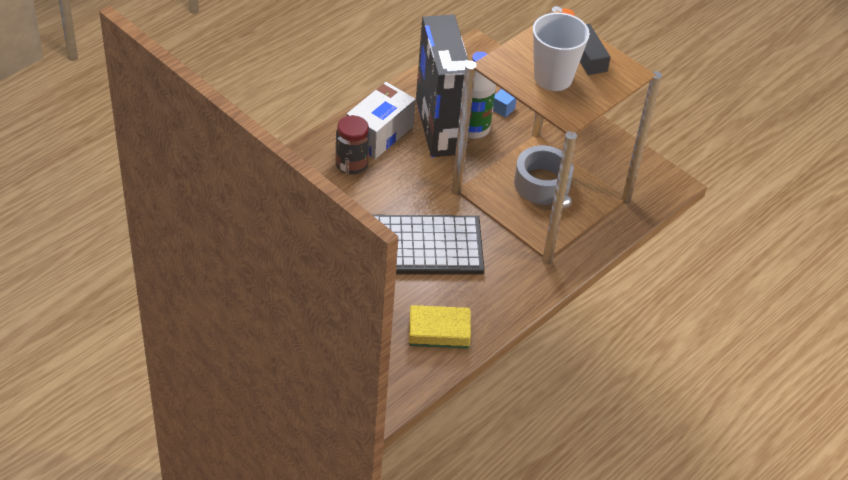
Which one's further back, pixel (758, 95) or the sponge at (439, 326)? Answer: pixel (758, 95)
In three-dimensional space, how far apart are the box at (386, 116) and the jar at (352, 145), in meters? Answer: 0.11
Tell me how far into the scene the jar at (352, 145) sits, measured from the camera. Report lengths in meters. Answer: 2.59
What's the depth to the cup at (558, 49), in meters? Answer: 2.30
camera to pixel (738, 125) distance pls
Report lengths in meters. Answer: 3.97
